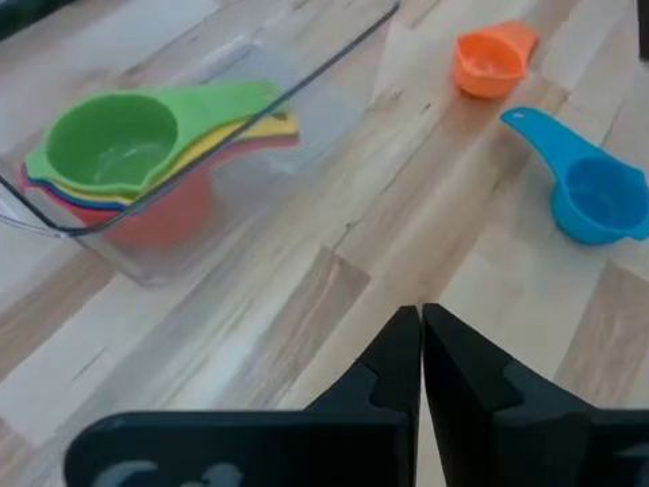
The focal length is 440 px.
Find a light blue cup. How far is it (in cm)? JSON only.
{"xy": [601, 191], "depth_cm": 31.7}
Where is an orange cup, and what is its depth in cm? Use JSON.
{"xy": [492, 52], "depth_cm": 37.9}
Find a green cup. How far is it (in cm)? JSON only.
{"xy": [114, 142], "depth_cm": 27.2}
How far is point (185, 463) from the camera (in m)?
0.04
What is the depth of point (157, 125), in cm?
26.4
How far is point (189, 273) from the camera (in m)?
0.28
